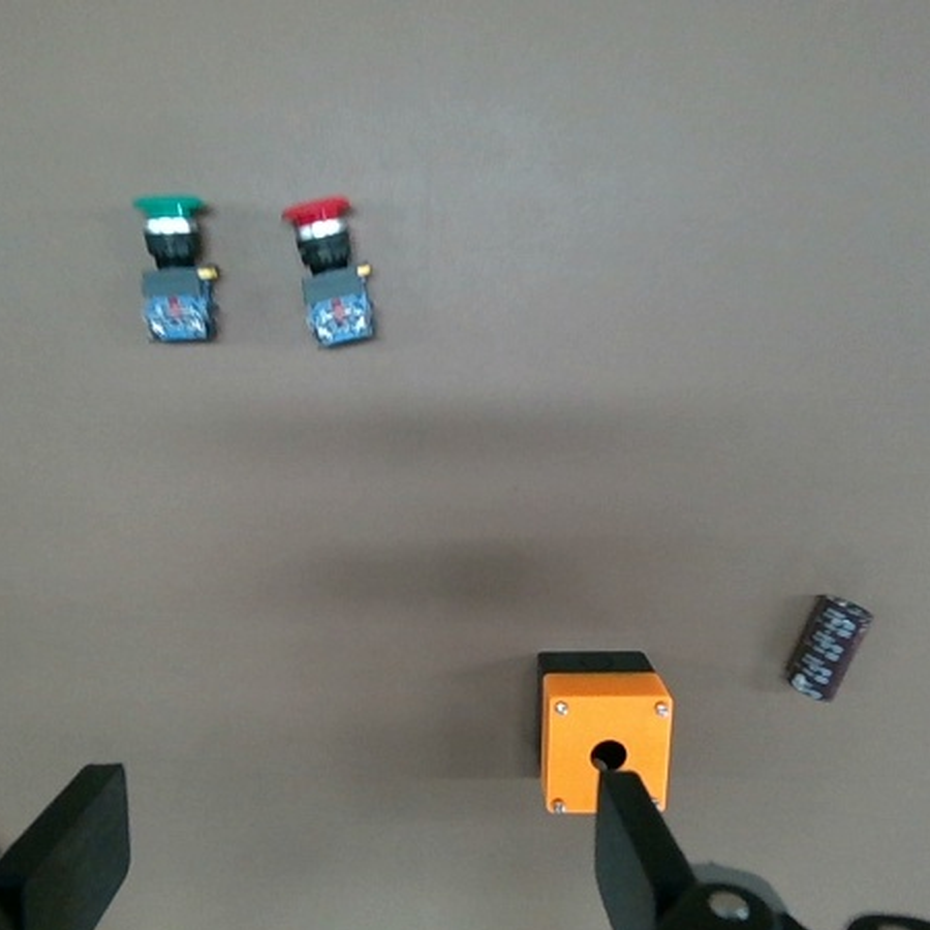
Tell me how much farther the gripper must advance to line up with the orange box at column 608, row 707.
11.6 inches.
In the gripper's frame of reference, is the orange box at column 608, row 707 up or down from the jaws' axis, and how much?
Down: 3.9 inches.
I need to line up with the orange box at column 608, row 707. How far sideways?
Right: 4.8 inches.
